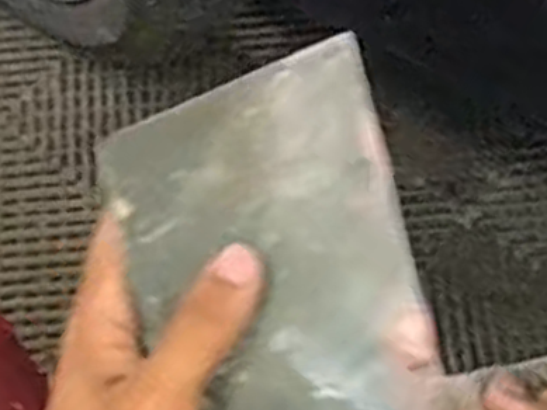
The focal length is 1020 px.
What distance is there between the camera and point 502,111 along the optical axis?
0.965 meters

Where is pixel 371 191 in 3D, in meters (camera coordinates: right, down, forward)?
(0.035, -0.005, 0.365)

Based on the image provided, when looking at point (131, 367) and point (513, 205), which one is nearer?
point (131, 367)

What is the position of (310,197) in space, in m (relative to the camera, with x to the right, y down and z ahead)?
(0.013, -0.003, 0.366)

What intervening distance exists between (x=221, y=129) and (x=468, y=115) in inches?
24.93

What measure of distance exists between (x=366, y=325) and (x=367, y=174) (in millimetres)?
54

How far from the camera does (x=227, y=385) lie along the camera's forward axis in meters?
0.359

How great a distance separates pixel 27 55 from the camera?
39.14 inches

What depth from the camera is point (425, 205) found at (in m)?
0.921

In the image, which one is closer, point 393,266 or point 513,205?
point 393,266

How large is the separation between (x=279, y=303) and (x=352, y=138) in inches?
2.57

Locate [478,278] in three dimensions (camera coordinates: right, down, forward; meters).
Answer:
(0.181, 0.065, 0.901)

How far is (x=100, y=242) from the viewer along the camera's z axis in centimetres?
36.6

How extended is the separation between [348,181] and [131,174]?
0.260 feet

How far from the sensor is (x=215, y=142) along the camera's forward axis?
373mm

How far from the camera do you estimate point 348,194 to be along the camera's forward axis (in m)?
0.365

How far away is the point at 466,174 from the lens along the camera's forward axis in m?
0.938

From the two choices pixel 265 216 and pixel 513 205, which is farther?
pixel 513 205

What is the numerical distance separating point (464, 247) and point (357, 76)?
56.1 cm

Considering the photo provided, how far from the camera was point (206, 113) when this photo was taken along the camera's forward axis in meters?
0.377

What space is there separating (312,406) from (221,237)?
6.8 centimetres
